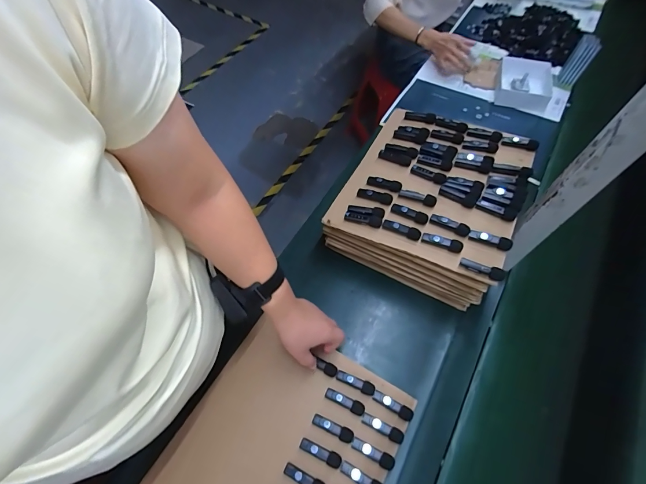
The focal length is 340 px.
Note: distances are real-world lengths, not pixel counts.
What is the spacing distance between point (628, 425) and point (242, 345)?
2.330 ft

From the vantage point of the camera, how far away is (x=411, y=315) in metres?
0.635

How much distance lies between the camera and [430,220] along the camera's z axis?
0.571 meters

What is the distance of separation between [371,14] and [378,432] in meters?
1.134

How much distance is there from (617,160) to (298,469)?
0.576 m

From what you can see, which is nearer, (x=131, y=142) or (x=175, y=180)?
(x=131, y=142)

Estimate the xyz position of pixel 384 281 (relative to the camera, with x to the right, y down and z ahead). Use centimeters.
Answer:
(12.1, 7.8, 66.6)

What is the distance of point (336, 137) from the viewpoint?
5.927 feet

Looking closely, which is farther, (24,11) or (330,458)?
(330,458)

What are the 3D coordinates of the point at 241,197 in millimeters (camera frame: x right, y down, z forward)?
(-99, -53, 406)

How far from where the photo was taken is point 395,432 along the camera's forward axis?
50.9 cm

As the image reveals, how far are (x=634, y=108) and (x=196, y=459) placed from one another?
713 millimetres

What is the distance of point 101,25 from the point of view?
7.61 inches

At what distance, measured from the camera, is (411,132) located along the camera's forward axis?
0.688m

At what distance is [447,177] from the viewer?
61.0 cm

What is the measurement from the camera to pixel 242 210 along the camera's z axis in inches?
16.10

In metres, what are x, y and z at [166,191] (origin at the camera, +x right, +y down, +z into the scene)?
(-0.148, -0.047, 0.319)

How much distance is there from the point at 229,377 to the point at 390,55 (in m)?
1.277

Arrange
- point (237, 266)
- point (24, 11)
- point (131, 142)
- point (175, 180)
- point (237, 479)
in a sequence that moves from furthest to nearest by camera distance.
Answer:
point (237, 479)
point (237, 266)
point (175, 180)
point (131, 142)
point (24, 11)

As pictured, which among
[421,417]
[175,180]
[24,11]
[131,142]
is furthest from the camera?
[421,417]

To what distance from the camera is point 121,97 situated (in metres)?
0.220

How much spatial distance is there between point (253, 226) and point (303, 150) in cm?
147.3

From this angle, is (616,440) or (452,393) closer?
(452,393)
